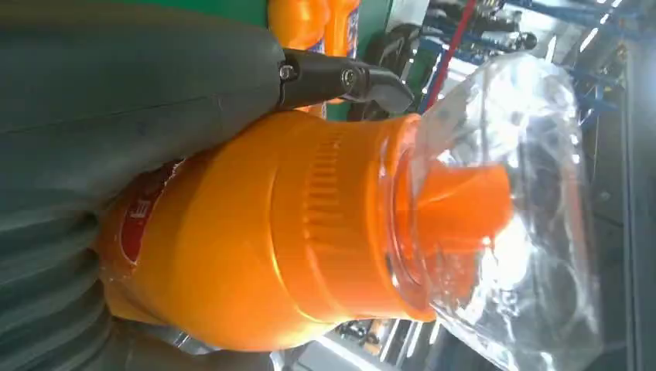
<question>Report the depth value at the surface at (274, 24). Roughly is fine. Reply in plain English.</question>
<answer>The distance between the lens and the surface at (274, 24) is 39cm.</answer>
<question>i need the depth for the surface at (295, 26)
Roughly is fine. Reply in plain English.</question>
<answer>The surface at (295, 26) appears at a camera distance of 38cm.</answer>
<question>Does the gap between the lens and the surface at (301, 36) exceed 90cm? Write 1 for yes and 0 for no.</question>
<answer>0</answer>
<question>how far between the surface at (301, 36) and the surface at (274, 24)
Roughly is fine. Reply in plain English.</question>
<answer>A string stretched from the surface at (301, 36) to the surface at (274, 24) would measure 3cm.</answer>
